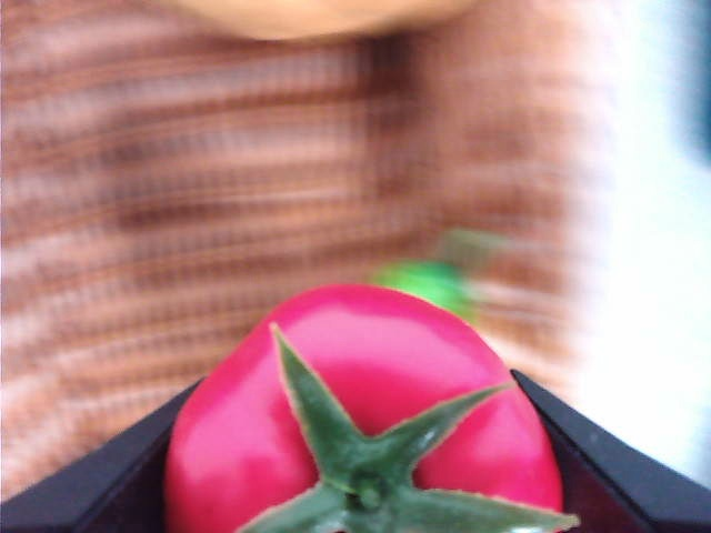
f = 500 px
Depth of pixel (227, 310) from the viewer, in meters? 0.186 m.
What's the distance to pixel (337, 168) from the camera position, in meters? 0.177 m.
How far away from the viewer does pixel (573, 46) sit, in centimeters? 12.3 cm.
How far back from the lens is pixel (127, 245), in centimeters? 18.0 cm.
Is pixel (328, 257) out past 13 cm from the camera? Yes.
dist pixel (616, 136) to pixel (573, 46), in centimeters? 7.7 cm.
